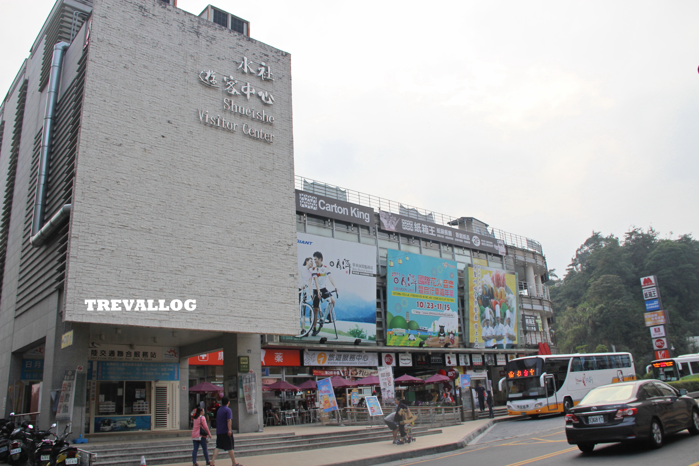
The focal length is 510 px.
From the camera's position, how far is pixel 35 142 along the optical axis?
21125 millimetres

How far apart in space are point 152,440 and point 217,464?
373 centimetres

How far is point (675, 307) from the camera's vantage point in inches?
2633

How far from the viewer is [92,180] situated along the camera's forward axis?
15133mm

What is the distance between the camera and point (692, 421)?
1067cm

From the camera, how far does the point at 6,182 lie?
24.7m

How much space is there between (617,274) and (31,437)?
75760 mm

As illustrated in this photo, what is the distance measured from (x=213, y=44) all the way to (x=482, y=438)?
16.9 metres

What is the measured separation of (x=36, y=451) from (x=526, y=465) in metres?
10.2

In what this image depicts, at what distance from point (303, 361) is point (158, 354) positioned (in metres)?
8.75

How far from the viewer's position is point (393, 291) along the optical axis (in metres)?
30.1

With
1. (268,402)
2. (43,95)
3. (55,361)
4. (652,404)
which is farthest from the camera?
(268,402)

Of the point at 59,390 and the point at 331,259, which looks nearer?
the point at 59,390

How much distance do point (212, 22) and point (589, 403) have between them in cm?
1768

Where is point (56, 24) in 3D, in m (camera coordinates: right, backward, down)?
(-12.23, -21.36, -8.73)

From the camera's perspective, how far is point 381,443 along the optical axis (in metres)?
15.3

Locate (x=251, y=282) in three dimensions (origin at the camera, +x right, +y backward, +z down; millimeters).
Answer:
(-3379, -17547, 1698)

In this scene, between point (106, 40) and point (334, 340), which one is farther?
point (334, 340)

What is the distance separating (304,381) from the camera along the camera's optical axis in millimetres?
27297

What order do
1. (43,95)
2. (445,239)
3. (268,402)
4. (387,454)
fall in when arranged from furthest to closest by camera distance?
(445,239) → (268,402) → (43,95) → (387,454)

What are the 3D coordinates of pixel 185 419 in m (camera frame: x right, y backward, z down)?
(-6.65, -20.75, 7.57)

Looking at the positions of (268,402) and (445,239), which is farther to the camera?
(445,239)

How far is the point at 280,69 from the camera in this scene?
20.9 m
